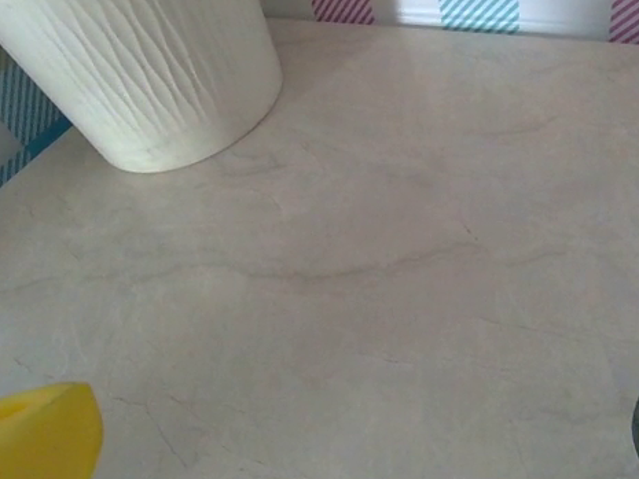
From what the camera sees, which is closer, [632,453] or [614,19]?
[632,453]

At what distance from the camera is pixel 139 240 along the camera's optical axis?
497 millimetres

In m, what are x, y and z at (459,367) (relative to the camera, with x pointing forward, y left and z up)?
(0.331, -0.086, -0.078)

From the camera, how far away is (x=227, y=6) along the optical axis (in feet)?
1.547

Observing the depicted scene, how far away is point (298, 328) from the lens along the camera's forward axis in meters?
0.385

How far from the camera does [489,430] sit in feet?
0.995

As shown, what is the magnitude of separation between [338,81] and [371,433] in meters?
0.371

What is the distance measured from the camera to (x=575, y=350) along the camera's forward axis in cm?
31.4

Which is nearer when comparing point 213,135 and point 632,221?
point 632,221

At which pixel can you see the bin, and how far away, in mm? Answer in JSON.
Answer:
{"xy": [133, 39], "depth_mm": 436}

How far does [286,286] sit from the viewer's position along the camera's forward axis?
0.413 m

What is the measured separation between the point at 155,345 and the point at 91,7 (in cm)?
25.9

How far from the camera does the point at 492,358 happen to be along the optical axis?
327mm

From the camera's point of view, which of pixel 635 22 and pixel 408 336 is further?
pixel 635 22

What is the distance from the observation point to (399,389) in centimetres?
33.5

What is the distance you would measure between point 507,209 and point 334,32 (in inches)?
13.92

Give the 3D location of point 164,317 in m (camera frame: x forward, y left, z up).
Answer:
(0.430, 0.119, -0.060)

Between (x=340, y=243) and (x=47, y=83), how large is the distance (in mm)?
298
